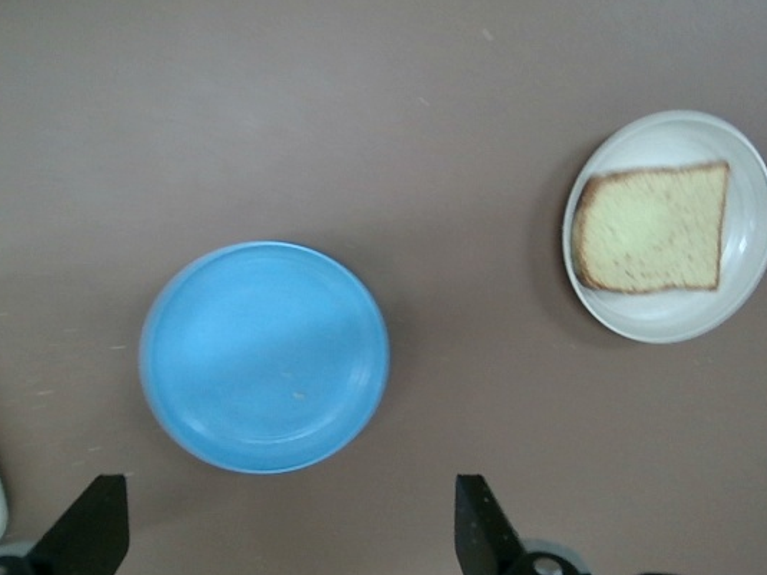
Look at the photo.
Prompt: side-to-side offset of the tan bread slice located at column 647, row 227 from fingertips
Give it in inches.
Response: Right 11.3 in.

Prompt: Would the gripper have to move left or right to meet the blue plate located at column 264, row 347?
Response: Left.

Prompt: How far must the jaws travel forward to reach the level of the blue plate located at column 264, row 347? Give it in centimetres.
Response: 30.9 cm.

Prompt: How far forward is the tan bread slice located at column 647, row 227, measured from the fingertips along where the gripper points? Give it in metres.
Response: 0.323 m.

